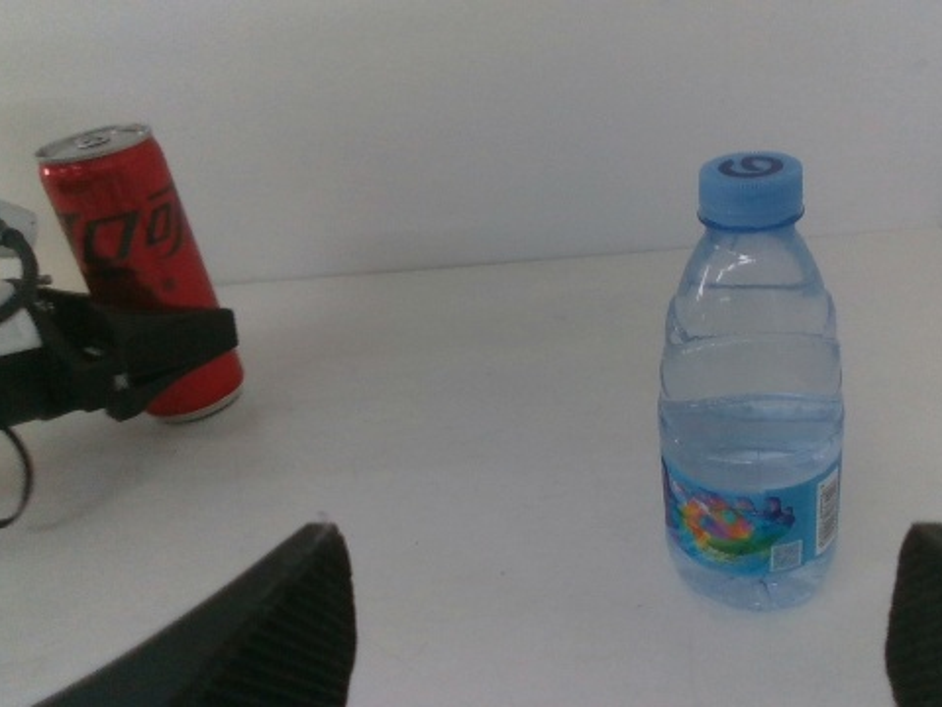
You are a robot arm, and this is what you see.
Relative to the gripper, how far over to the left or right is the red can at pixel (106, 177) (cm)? 22.5 centimetres left
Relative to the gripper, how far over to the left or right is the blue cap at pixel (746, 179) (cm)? 4.1 centimetres right
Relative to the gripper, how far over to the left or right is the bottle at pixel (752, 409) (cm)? 5.0 centimetres right
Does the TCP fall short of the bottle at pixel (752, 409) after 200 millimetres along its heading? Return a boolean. false
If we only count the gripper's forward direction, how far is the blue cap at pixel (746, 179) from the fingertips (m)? 0.153 metres
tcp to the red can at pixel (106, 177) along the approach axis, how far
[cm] 31.6 centimetres
